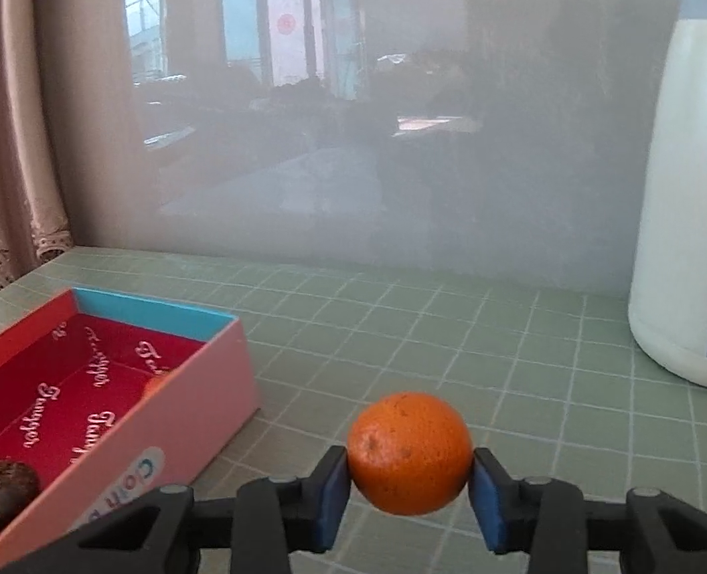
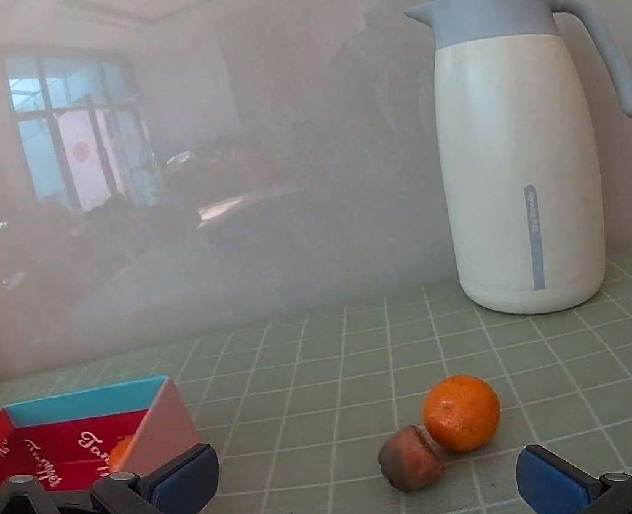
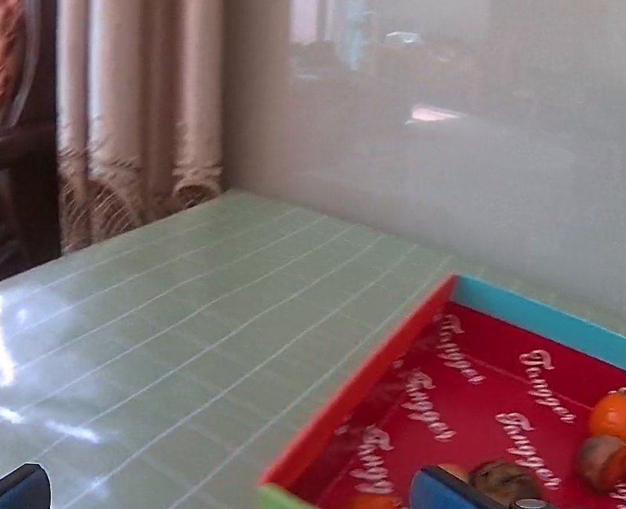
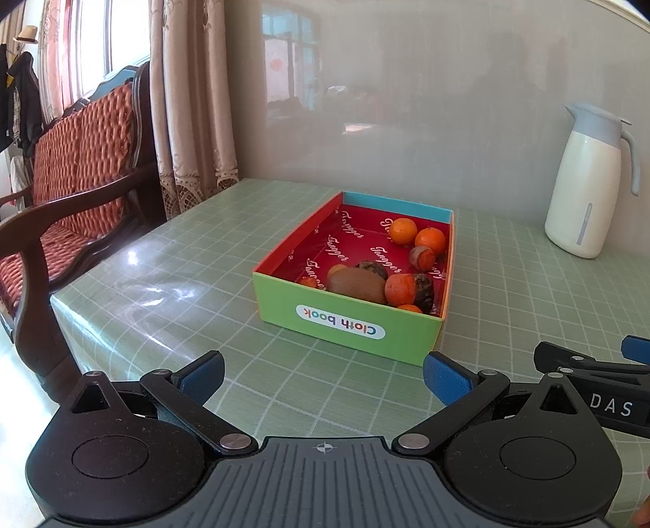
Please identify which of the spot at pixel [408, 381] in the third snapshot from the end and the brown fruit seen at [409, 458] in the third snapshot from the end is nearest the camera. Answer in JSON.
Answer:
{"estimate": "brown fruit seen at [409, 458] in the third snapshot from the end"}
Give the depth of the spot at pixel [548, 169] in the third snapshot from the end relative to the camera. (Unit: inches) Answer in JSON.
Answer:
{"estimate_in": 11.4}
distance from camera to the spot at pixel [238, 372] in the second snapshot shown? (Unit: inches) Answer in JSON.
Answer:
{"estimate_in": 14.4}
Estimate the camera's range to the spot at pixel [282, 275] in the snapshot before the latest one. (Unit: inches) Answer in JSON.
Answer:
{"estimate_in": 18.5}
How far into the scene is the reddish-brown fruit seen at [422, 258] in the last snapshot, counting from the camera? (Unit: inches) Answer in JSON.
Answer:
{"estimate_in": 13.9}
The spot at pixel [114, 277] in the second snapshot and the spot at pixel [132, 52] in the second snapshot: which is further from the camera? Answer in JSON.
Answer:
{"estimate": "spot at pixel [114, 277] in the second snapshot"}
